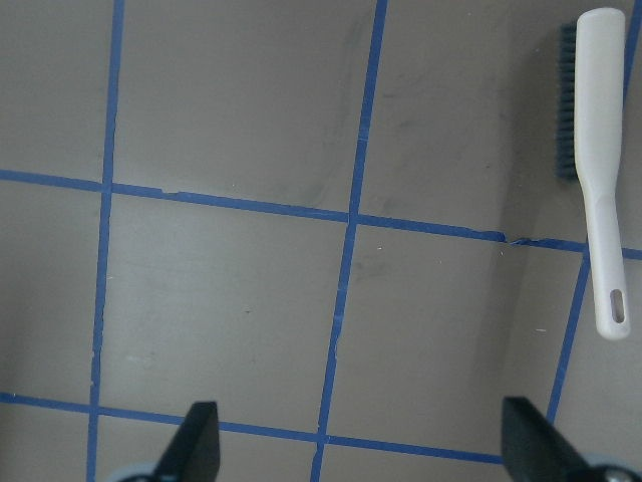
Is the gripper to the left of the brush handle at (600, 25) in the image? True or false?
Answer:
true
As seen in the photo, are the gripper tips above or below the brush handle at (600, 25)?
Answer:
In the photo, the gripper tips are below the brush handle at (600, 25).
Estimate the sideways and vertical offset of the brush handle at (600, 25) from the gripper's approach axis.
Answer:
You'd move 8.5 in right and 8.4 in up.
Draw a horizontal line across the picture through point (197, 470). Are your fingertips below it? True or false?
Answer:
False.
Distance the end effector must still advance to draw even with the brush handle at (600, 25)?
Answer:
I'd say 9.4 in.
